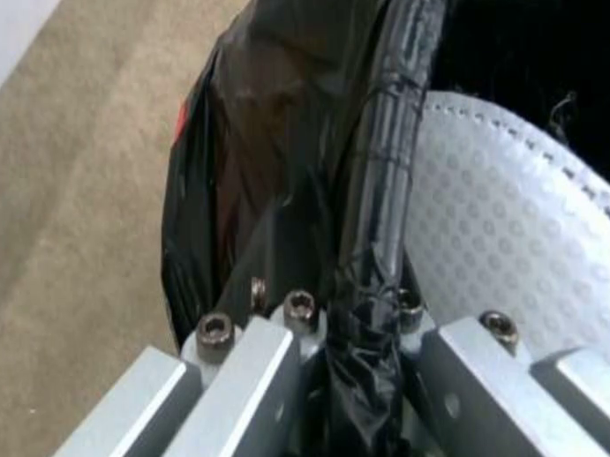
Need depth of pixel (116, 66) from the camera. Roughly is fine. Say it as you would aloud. sixty centimetres
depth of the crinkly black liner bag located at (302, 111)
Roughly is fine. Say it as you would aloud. ten centimetres
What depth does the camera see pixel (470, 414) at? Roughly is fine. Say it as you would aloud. eight centimetres
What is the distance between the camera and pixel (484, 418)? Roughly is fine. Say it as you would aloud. seven centimetres
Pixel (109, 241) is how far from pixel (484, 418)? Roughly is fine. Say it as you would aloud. fifty-one centimetres
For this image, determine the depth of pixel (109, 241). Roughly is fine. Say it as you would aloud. fifty-one centimetres
